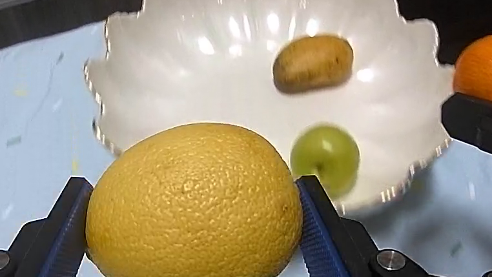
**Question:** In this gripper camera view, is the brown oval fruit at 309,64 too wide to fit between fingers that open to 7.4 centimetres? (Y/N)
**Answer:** N

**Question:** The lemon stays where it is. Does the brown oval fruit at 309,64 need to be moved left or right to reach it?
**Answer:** left

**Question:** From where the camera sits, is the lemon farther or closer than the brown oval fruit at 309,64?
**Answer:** closer

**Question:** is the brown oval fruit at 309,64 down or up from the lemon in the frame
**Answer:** up

